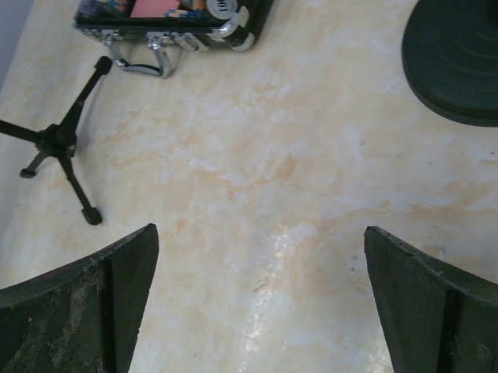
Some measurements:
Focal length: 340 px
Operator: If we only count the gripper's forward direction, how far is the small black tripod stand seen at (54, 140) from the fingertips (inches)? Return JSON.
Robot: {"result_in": 8.5}
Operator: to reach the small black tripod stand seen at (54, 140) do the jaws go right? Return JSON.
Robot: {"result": false}
